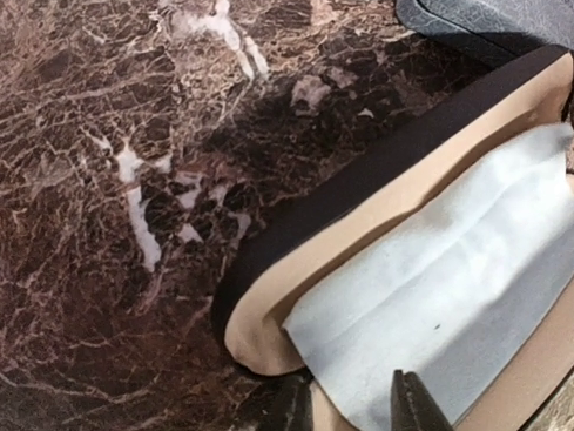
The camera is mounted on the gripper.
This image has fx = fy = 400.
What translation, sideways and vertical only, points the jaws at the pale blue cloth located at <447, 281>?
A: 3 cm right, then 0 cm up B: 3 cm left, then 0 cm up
A
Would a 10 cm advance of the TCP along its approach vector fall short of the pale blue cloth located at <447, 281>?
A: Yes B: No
B
